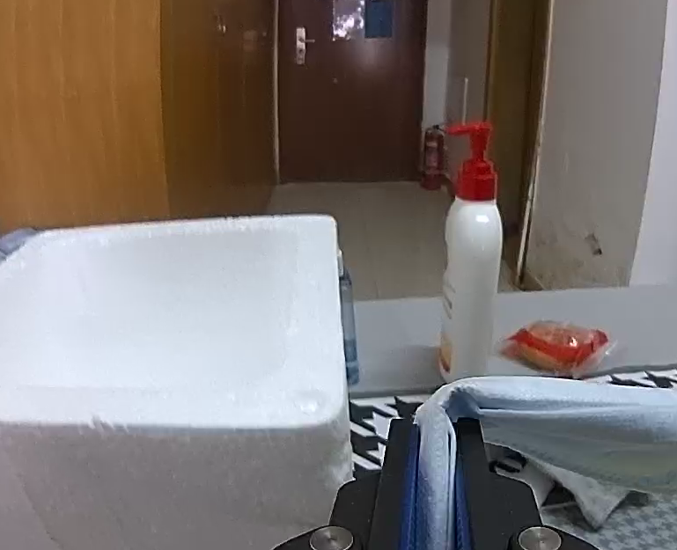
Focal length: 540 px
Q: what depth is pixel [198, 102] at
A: From where the picture was taken, pixel [198, 102] is about 166.4 centimetres away.
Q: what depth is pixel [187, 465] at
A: From where the picture was taken, pixel [187, 465] is about 13.9 centimetres away.
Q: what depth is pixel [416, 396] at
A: From where the picture was taken, pixel [416, 396] is about 40.3 centimetres away.
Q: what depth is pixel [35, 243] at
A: From where the picture was taken, pixel [35, 243] is about 27.5 centimetres away.
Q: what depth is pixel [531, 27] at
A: From where the picture was taken, pixel [531, 27] is about 246.7 centimetres away.
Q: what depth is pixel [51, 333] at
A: From where the picture was taken, pixel [51, 333] is about 26.5 centimetres away.
